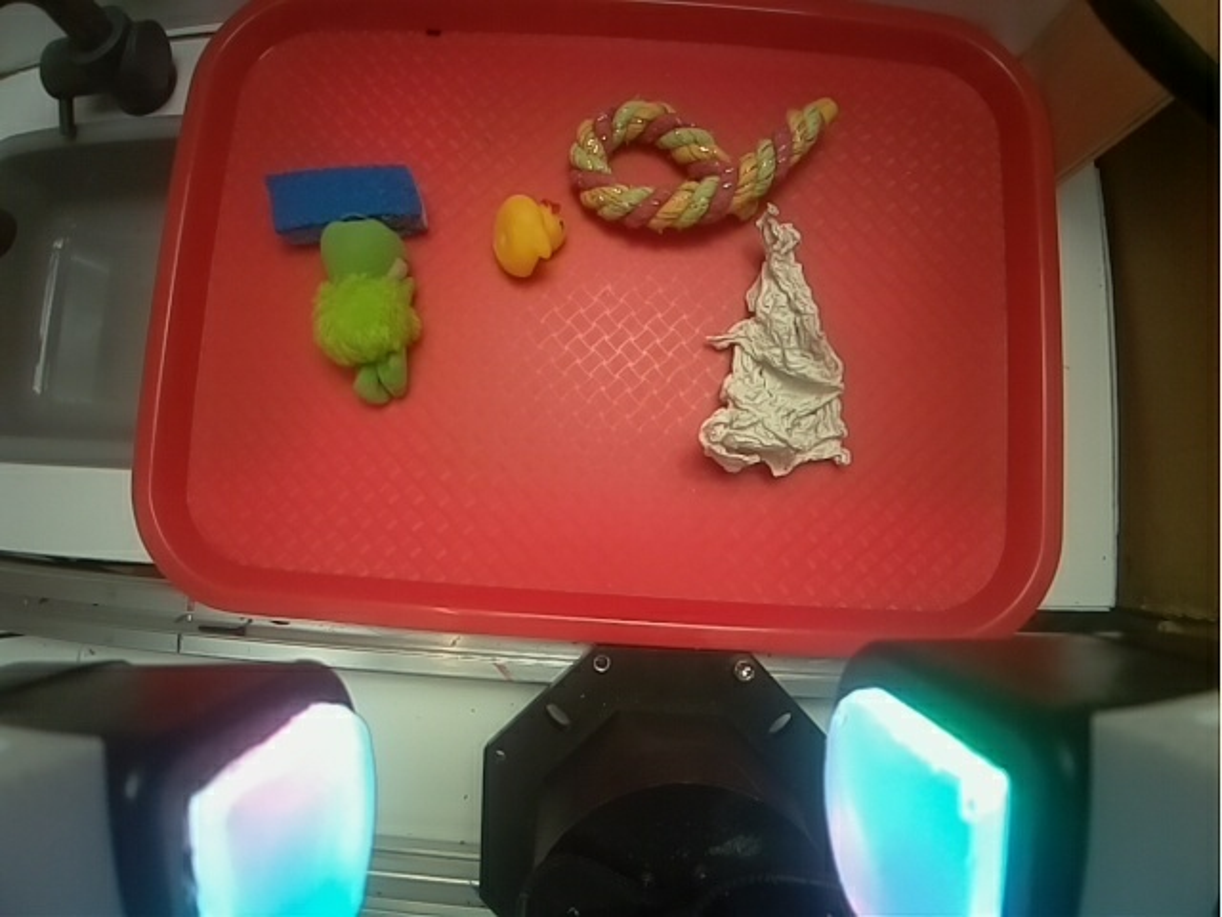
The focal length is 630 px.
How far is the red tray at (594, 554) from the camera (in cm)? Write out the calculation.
Actual span ≈ 42.0 cm
Edge pixels: (151, 327), (1058, 327)
Span in the image = 1058 - 151 = 907 px
Distance = focal length × actual span / span in the image = 630 × 42.0 / 907 = 29.2 cm
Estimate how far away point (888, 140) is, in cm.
29.3
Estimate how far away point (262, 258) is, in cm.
29.8
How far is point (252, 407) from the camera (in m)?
0.294
